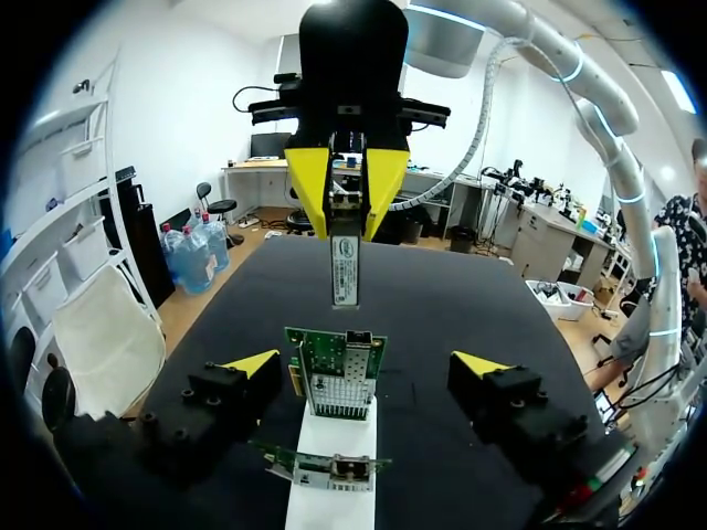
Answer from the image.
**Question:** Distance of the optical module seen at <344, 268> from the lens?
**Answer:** The depth is 11 cm.

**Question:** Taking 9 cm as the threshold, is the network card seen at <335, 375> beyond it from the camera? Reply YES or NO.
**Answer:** YES

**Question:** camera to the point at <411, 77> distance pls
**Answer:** 204 cm.

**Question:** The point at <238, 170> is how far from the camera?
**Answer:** Somewhere near 211 cm.

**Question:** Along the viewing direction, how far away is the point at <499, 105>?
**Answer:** Depth: 200 cm.

